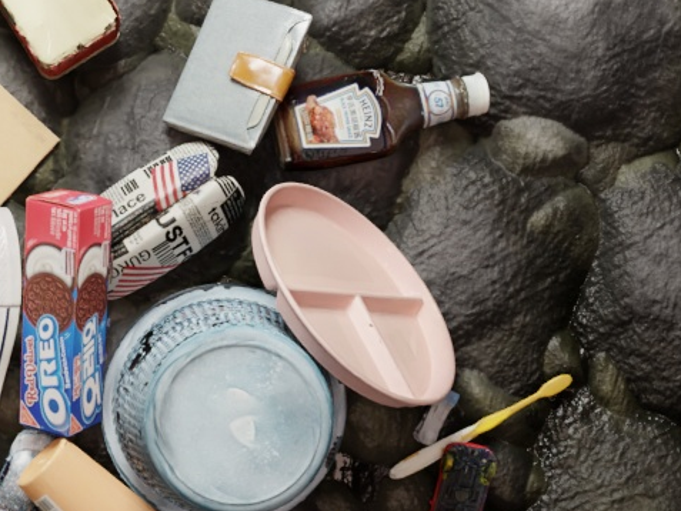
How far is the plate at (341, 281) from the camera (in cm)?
111.4
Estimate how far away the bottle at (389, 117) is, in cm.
117.6
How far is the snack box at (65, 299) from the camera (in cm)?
113.1
